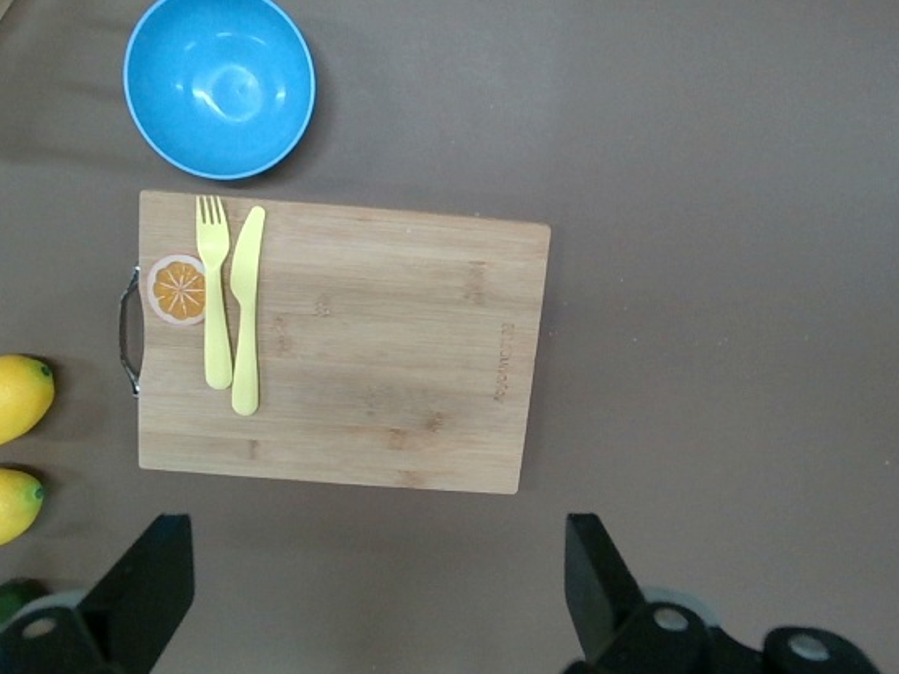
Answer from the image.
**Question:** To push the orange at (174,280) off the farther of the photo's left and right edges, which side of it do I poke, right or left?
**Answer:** Left

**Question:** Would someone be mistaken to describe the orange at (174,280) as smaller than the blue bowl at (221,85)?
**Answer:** No

